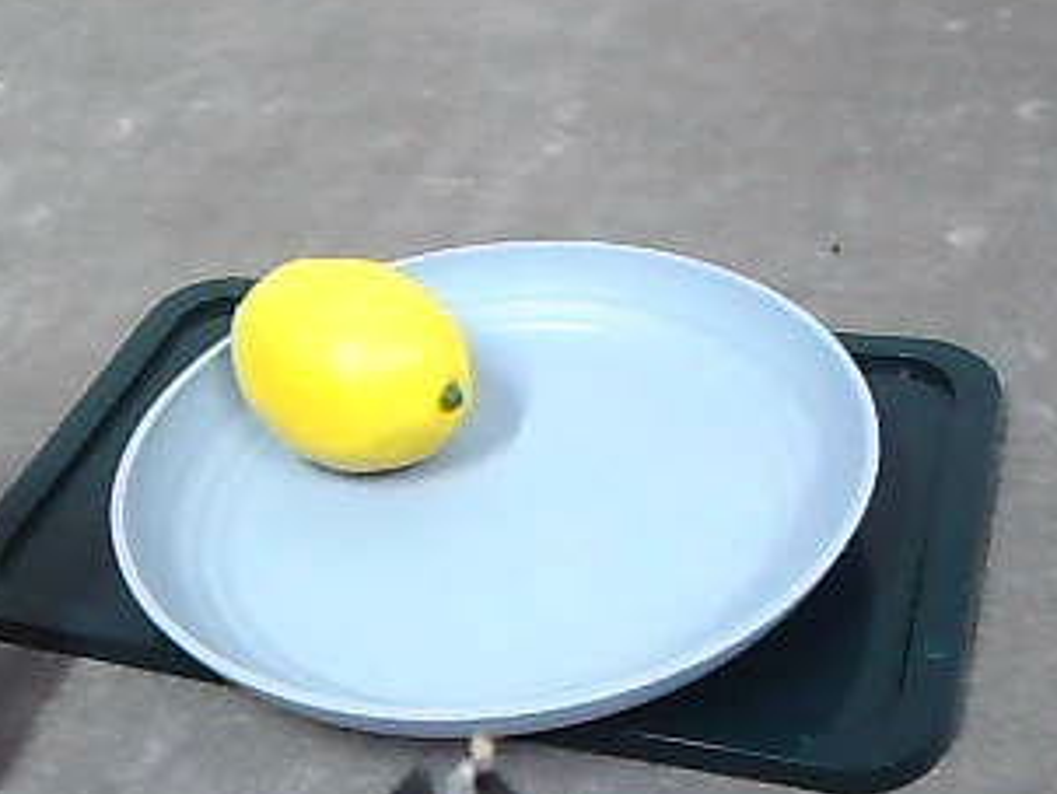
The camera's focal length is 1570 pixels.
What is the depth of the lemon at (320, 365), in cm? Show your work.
Actual size ≈ 6.2 cm
Edges: (236, 365), (467, 365)
Apparent size = 467 − 236 = 231 px
Distance = focal length × actual size ÷ apparent size = 1570 × 6.2 ÷ 231 = 42.1 cm
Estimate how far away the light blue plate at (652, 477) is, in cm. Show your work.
Actual size ≈ 19.1 cm
Edges: (113, 487), (869, 487)
Apparent size = 869 − 113 = 756 px
Distance = focal length × actual size ÷ apparent size = 1570 × 19.1 ÷ 756 = 39.7 cm
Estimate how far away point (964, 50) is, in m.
0.593
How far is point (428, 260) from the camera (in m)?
0.478
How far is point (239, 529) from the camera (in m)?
0.426
